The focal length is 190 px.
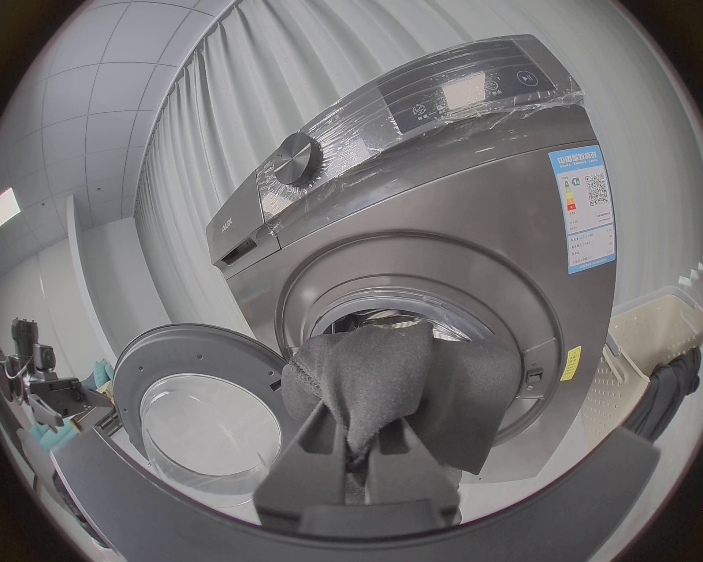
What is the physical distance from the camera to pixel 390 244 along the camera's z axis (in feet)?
0.626

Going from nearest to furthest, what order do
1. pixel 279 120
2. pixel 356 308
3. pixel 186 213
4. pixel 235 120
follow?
1. pixel 356 308
2. pixel 279 120
3. pixel 235 120
4. pixel 186 213

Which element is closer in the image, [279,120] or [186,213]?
[279,120]

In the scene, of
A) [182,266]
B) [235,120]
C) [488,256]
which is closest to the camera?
[488,256]

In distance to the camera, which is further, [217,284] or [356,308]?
[217,284]

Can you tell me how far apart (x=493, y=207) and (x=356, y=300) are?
0.177m

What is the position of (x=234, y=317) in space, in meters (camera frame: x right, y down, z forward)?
(-0.926, 0.293, 1.339)

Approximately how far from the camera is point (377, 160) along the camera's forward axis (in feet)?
0.501

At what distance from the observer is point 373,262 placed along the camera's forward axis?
210 millimetres

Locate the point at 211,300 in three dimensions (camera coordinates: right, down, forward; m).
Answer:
(-1.220, 0.176, 1.414)

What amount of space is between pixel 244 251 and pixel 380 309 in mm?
242

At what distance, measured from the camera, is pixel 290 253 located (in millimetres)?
245

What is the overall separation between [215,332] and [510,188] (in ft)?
1.430

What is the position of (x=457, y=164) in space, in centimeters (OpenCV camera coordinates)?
(8.8, -9.7, 13.1)

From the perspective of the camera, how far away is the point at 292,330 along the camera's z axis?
327 mm

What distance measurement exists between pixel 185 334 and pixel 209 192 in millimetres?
1227

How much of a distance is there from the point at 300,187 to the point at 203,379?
351 millimetres

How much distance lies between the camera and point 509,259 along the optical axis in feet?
0.469

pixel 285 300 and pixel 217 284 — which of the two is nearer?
pixel 285 300

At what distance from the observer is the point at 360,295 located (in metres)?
0.230

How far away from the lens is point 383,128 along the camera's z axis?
139 mm

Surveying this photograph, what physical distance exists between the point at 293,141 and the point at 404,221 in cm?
14.7

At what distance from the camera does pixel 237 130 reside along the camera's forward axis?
0.784 metres
